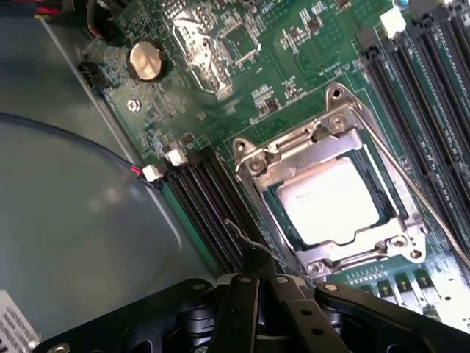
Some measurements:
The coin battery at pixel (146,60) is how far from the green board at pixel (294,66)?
around 80 millimeters
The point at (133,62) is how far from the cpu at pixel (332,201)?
around 132 millimeters
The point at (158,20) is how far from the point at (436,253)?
around 192 millimeters
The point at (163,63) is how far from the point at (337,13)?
around 90 millimeters
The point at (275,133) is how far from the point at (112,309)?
around 117 millimeters
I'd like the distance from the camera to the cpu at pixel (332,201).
around 149 millimeters
